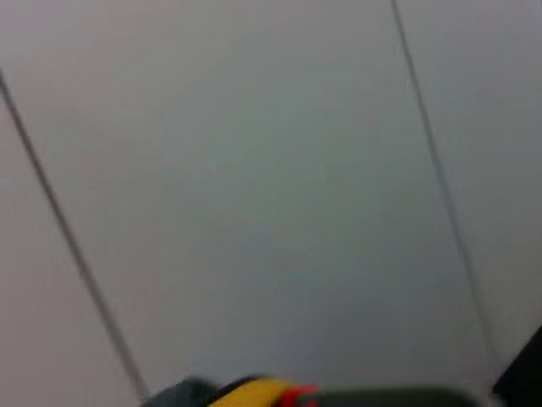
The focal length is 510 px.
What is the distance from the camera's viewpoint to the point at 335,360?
1.687 feet

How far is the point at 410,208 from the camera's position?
1.913 feet

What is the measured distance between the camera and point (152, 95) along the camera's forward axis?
0.38 m

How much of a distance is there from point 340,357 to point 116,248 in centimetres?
26.4

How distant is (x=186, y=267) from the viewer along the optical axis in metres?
0.41

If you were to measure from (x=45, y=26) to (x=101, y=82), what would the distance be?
47 mm

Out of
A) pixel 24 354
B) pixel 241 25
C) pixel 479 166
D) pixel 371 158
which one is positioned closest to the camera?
pixel 24 354

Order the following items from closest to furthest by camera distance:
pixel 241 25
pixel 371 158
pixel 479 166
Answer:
1. pixel 241 25
2. pixel 371 158
3. pixel 479 166

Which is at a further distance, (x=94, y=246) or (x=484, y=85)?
(x=484, y=85)

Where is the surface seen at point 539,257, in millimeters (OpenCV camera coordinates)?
(399, 75, 759)

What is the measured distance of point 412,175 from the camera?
0.59m

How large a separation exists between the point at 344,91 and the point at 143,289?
0.27 metres

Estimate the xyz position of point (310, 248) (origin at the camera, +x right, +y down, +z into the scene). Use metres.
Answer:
(0.042, 0.041, 0.488)

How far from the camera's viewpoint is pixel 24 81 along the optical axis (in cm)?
32.5

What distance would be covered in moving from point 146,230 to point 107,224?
3.0 cm

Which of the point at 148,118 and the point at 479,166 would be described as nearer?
the point at 148,118

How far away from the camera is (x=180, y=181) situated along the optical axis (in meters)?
0.40

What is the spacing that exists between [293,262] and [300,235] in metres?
0.03

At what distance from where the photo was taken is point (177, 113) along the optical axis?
38.8 cm

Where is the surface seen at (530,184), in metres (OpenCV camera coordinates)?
(0.379, -0.031, 0.746)

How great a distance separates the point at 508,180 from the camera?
2.331 ft

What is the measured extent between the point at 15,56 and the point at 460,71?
512 millimetres

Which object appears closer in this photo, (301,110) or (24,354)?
(24,354)
